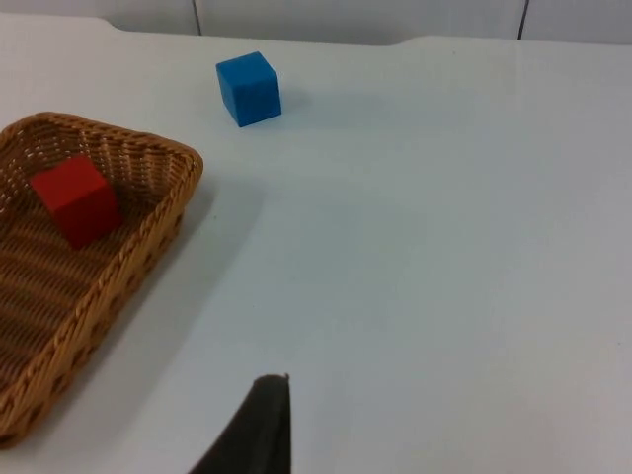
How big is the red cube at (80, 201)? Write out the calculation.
Actual size ≈ 6.7 cm
Edge pixels: (58, 166), (102, 235)
Size in the image = sqrt((102 - 58)^2 + (235 - 166)^2) = 82 px
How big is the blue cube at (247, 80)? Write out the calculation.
Actual size ≈ 6.9 cm
Edge pixels: (240, 56), (260, 121)
Size in the image = sqrt((260 - 240)^2 + (121 - 56)^2) = 68 px
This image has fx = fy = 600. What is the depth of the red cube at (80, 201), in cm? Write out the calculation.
Depth = focal length * actual size / size in the image = 600 * 6.7 / 82 = 49.0 cm
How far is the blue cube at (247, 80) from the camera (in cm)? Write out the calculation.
Depth = focal length * actual size / size in the image = 600 * 6.9 / 68 = 60.9 cm
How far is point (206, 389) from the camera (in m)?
0.432
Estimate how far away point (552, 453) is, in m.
0.389
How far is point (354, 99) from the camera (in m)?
0.657
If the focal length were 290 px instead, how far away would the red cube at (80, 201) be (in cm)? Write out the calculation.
Depth = focal length * actual size / size in the image = 290 * 6.7 / 82 = 23.7 cm
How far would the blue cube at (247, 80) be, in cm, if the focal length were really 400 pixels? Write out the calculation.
Depth = focal length * actual size / size in the image = 400 * 6.9 / 68 = 40.6 cm
